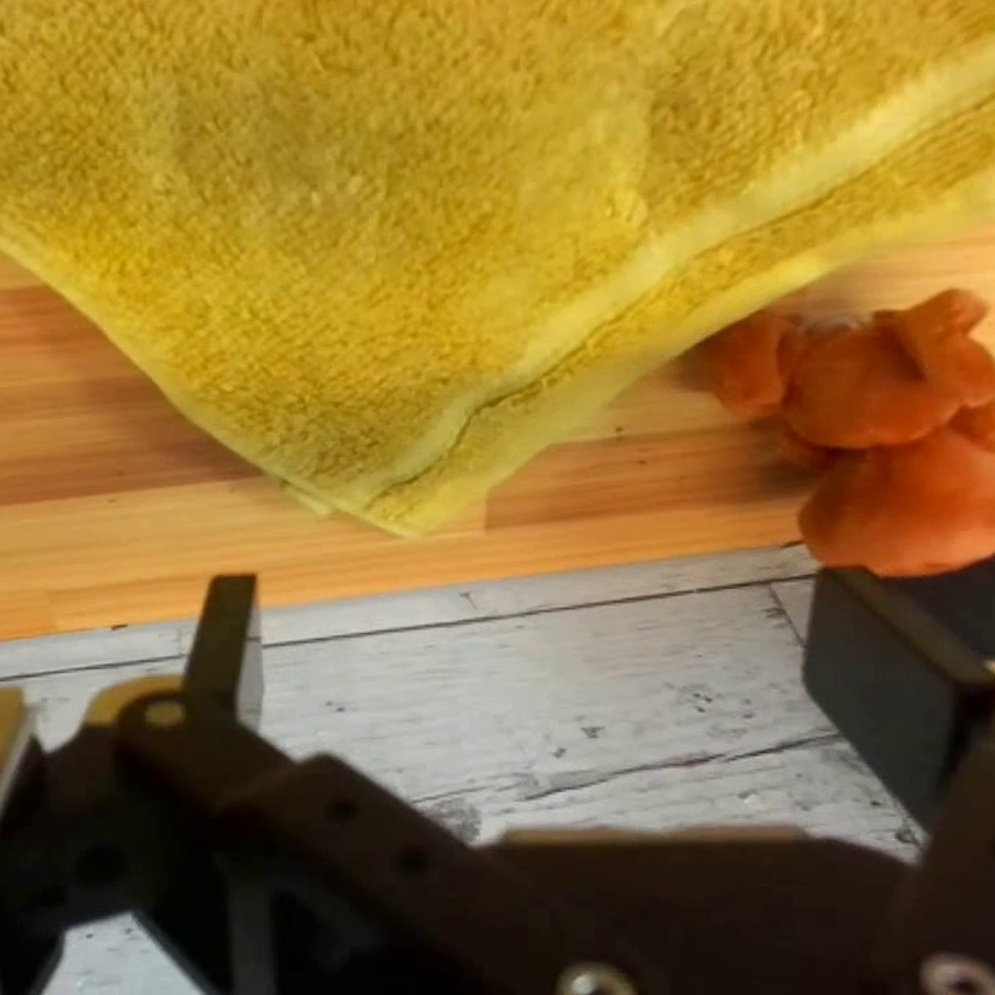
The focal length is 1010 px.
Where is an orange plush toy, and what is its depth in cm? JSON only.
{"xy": [879, 391], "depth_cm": 21.9}
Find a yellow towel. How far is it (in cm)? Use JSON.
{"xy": [401, 212], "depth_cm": 19.1}
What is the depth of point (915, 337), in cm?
20.8
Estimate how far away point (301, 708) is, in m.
0.26
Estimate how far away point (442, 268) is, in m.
0.20
